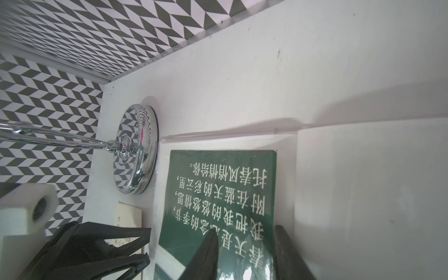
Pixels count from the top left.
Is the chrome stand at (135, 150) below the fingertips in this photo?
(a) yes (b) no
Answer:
(b) no
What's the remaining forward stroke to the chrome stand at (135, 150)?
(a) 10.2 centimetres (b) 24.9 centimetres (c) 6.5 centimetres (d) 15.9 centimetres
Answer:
(d) 15.9 centimetres
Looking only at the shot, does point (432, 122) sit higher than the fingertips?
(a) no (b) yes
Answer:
(b) yes
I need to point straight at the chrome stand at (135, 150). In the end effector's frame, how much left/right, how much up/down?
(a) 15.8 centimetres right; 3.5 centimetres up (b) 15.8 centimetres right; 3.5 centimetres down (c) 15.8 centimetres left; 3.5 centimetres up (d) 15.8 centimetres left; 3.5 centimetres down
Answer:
(d) 15.8 centimetres left; 3.5 centimetres down
